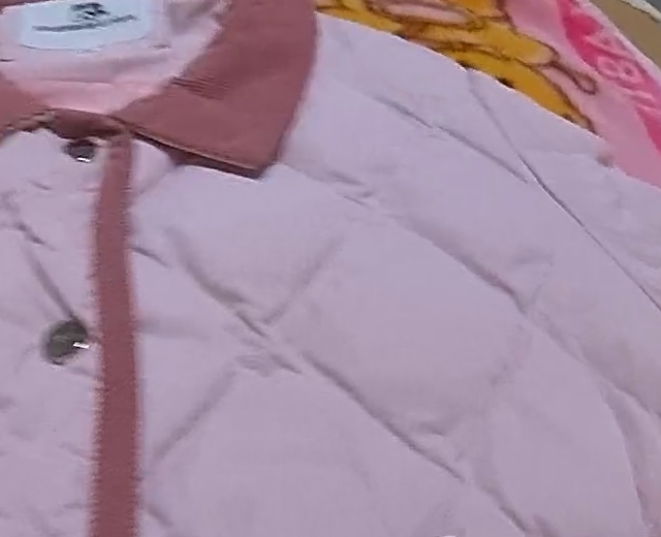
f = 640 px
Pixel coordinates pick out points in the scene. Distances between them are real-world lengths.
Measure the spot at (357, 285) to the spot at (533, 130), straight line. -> 15 centimetres
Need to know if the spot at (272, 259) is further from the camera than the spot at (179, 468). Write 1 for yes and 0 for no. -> 1
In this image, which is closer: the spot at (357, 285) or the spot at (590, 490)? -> The spot at (590, 490)
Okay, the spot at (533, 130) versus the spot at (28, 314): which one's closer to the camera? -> The spot at (28, 314)
